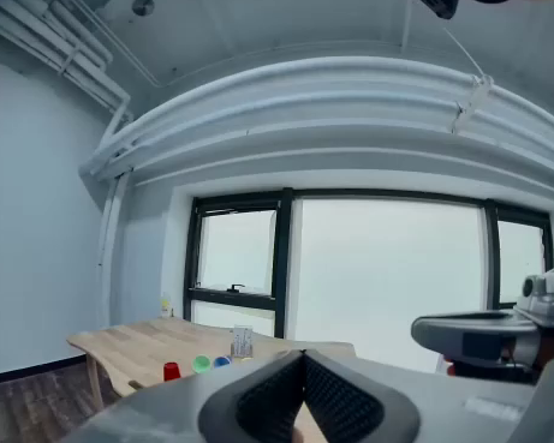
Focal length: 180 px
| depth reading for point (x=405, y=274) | 107.5 cm |
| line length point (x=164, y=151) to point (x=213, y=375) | 156.5 cm |
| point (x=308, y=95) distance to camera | 86.9 cm |
